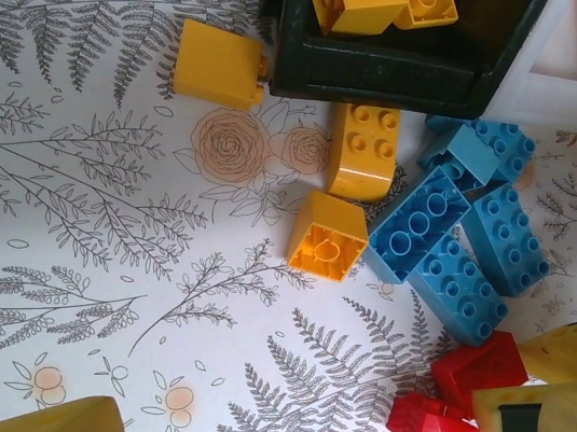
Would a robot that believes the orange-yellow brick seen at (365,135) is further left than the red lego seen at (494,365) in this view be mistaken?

No

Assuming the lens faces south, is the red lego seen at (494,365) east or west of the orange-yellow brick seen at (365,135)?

West

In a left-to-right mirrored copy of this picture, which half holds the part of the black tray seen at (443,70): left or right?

Left

